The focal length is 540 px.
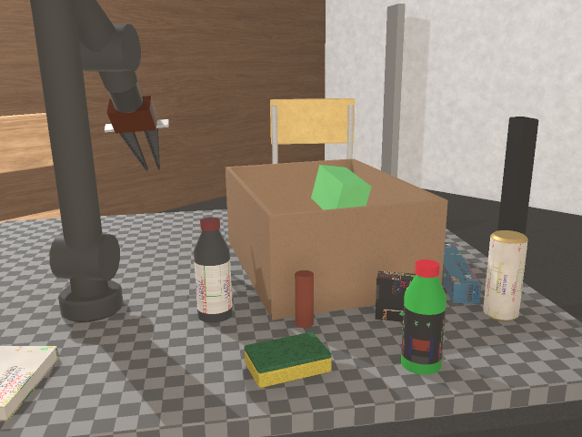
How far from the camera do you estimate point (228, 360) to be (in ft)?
2.409

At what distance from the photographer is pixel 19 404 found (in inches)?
25.37

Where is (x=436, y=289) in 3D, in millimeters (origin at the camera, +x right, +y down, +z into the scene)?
(182, 89, 673)

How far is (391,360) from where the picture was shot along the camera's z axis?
28.73 inches

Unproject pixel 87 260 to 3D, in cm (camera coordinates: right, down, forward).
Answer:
(-31.2, 6.5, 82.5)

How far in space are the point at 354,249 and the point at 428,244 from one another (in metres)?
0.133

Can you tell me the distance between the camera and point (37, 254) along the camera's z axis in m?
1.146

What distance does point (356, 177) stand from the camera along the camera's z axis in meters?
0.965

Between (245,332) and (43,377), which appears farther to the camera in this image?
(245,332)

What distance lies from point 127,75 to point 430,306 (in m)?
0.620

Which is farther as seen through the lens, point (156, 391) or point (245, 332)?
point (245, 332)

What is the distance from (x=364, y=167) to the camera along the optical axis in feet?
3.839

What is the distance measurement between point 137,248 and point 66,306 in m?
0.345

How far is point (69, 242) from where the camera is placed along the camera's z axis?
83.0 centimetres

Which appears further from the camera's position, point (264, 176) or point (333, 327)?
point (264, 176)

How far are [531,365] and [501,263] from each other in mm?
158

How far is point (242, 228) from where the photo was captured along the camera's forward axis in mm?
1030
